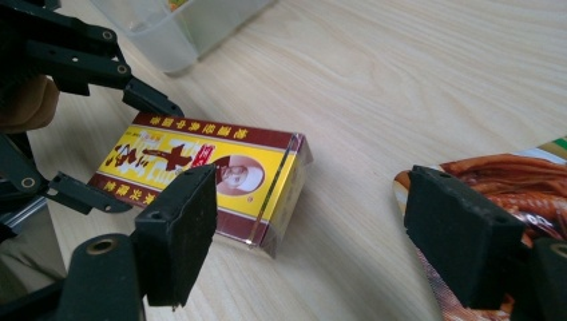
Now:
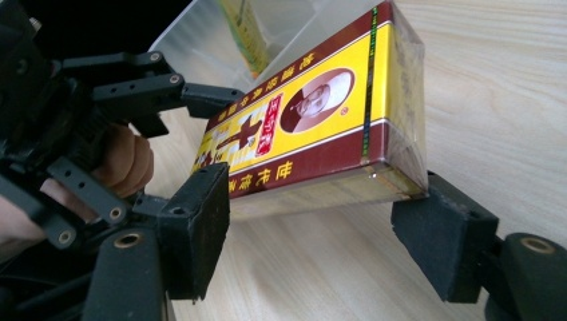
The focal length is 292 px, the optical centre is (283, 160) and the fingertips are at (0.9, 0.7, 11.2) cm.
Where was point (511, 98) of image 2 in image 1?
[384, 70]
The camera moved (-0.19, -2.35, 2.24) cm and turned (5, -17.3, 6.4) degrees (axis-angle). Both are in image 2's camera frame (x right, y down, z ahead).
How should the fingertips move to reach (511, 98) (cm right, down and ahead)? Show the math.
Same point in image 1: (384, 70)
Lens distortion: small
With the camera's turn undone = (384, 70) rotated by (-5, 17.3, -6.4) degrees = (482, 68)
Disparity in y = 68 - 98 = -30 px
Pixels from centre = 68 - 160 = -92 px
Depth = (focal length * move down - pixels from centre * move ahead) / disparity = (292 * (-2.35) - (-92) * 2.24) / (-30) = (-686.2 - (-206.08)) / (-30) = -480.12 / (-30) = 16.0 cm
Right of the camera ~ 12.7 cm
Down from the camera ~ -3.5 cm
Offset = (right, down, depth) - fingertips = (12.7, -3.5, 16.0) - (0.9, 0.7, 11.2) = (11.8, -4.2, 4.8) cm
Between the fingers? no
